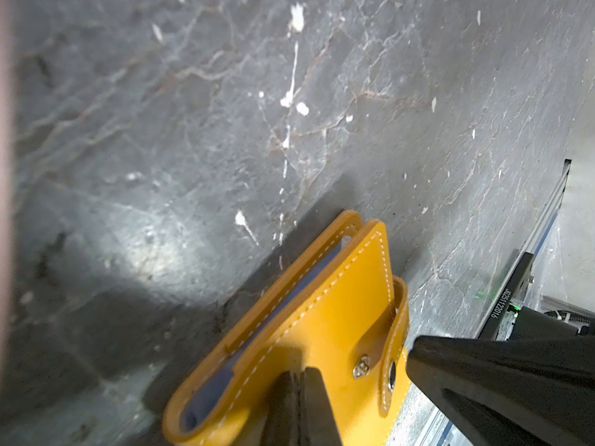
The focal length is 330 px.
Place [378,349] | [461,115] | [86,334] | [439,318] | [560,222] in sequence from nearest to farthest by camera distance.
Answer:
[86,334] → [378,349] → [461,115] → [439,318] → [560,222]

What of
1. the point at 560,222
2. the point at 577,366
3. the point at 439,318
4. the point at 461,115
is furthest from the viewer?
the point at 560,222

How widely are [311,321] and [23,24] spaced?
7.9cm

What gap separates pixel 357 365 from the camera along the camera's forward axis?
110mm

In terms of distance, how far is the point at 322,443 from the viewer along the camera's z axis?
0.208ft

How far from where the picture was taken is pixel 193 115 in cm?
6.6

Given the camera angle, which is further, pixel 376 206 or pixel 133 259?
pixel 376 206

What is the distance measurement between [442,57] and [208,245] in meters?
0.121

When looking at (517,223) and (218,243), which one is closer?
(218,243)

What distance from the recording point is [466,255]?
0.761 ft

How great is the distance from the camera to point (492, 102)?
19.0cm

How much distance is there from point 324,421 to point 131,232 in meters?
0.052

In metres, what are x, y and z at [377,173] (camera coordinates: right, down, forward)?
(0.030, -0.017, 0.120)

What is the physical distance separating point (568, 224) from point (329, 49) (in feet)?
2.198

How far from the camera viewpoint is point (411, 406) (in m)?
0.230

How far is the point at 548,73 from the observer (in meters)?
0.276

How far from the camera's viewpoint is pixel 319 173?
0.098 metres

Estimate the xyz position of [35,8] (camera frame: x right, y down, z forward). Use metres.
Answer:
(-0.037, -0.029, 0.046)

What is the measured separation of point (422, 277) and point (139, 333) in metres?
0.149

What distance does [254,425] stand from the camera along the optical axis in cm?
8.2

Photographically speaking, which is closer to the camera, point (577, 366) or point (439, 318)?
point (577, 366)

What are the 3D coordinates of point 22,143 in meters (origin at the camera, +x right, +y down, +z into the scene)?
(-0.041, -0.011, 0.049)

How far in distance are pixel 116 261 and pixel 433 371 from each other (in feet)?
0.360
